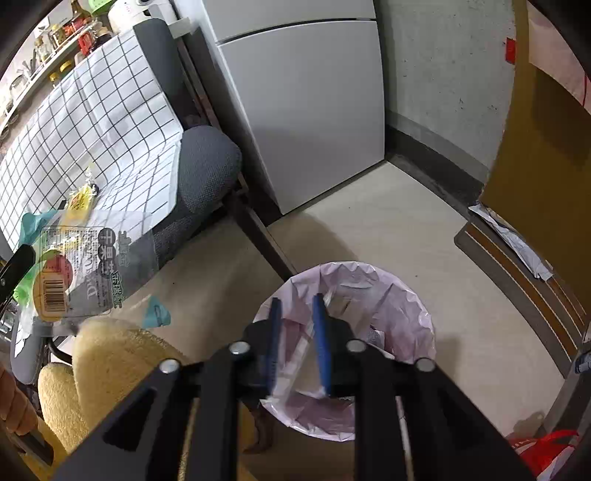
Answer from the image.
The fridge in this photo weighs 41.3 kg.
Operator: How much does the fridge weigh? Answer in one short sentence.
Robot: The fridge weighs 41.3 kg.
Operator: Nearer to camera: the pink liner at (369, 272), or the white fridge at (306, 103)?
Robot: The pink liner
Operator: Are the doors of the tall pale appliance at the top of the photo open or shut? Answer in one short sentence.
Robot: The doors are shut.
Operator: what depth is the point at (194, 156) at
Robot: Approximately 27 centimetres
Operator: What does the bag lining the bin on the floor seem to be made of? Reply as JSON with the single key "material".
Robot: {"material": "plastic"}
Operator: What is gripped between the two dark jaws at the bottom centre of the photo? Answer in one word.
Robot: Nothing
Operator: what depth is the point at (458, 148) at
Robot: Approximately 58 centimetres
Operator: am i right that the grey chair at (207, 162) is further from camera than the point at (361, 126)
True or false?
Robot: False
